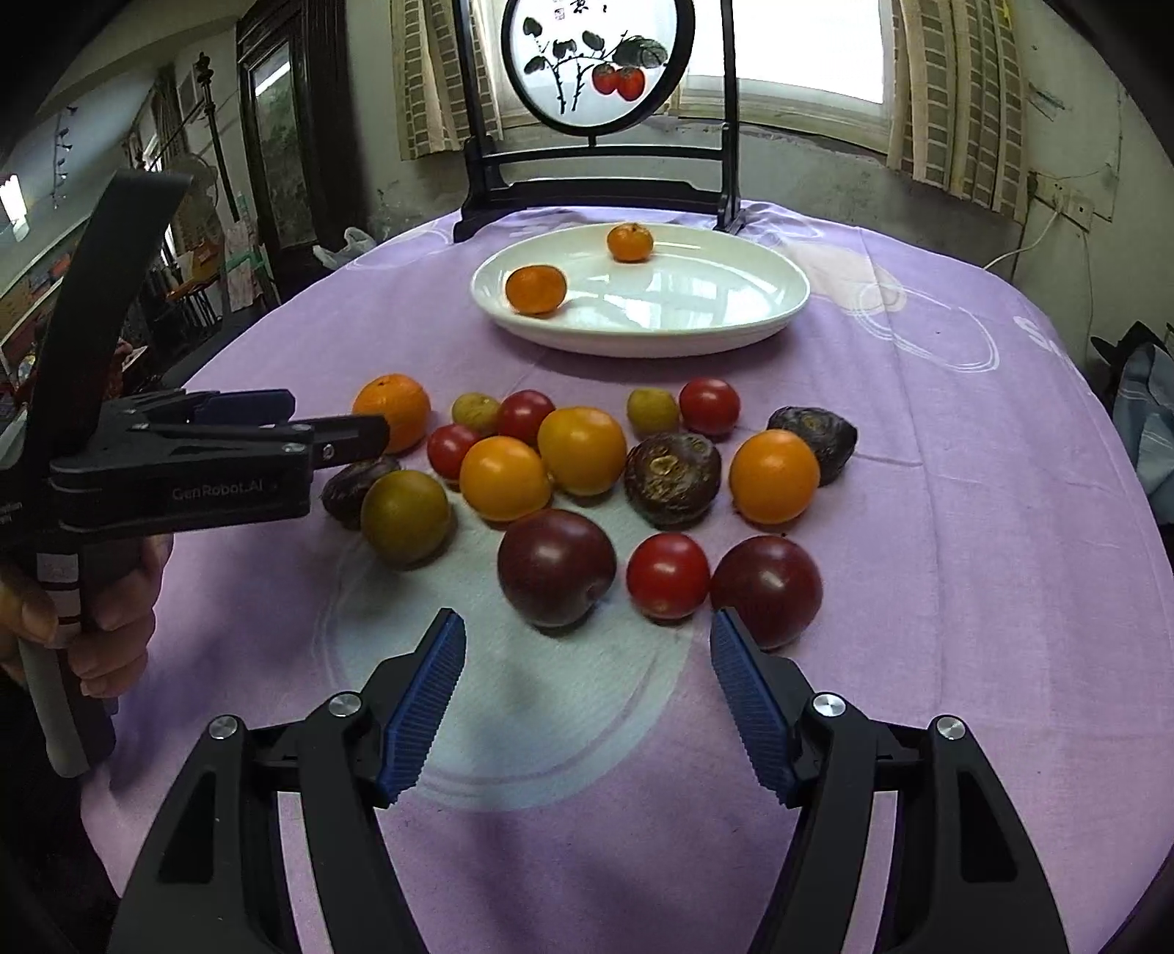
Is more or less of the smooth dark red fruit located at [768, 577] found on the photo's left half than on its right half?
less
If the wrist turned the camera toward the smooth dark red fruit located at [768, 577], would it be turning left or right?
right
